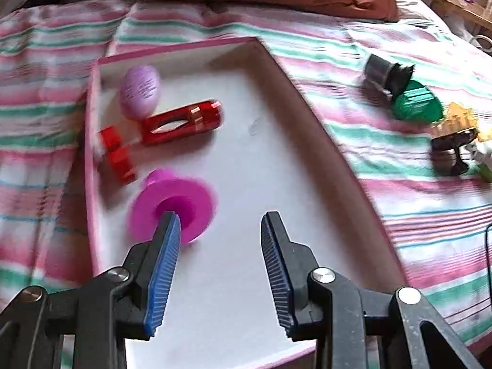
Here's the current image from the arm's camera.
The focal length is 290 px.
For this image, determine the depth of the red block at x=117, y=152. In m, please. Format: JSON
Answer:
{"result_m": 0.202}
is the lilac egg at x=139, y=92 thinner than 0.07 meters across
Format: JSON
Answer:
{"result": true}
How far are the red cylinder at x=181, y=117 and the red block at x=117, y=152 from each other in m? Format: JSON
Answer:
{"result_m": 0.061}
